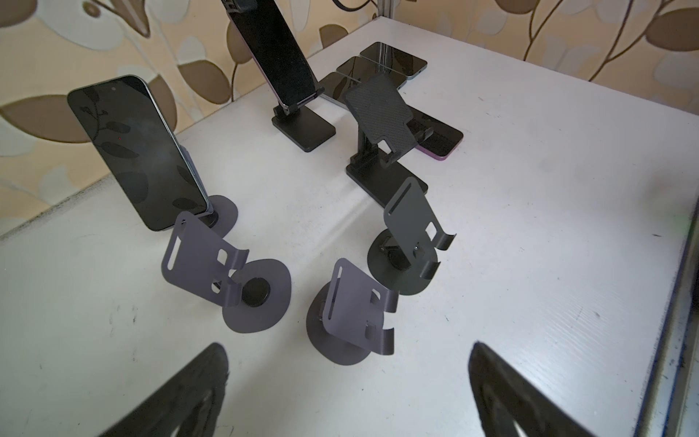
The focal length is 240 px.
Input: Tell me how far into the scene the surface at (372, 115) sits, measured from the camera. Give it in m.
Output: 0.287 metres
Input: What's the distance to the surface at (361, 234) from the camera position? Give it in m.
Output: 0.329 metres
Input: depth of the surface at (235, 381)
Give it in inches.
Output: 9.8 inches
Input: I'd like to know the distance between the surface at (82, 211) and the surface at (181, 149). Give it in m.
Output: 0.263 metres
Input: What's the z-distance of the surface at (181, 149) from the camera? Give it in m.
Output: 0.274 metres
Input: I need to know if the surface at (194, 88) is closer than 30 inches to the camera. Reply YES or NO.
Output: YES
